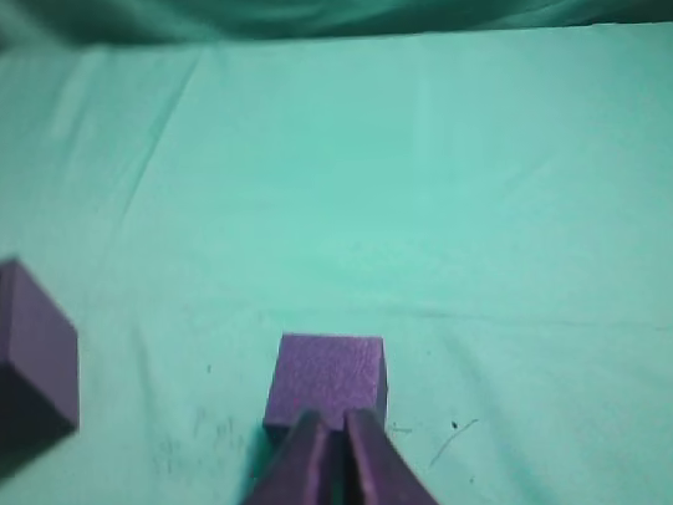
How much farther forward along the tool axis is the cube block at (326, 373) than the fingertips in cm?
16.8 centimetres.
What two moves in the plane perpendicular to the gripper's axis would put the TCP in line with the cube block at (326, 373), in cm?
0.1 centimetres right / 10.4 centimetres down.
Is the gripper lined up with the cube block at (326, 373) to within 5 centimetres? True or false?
False.
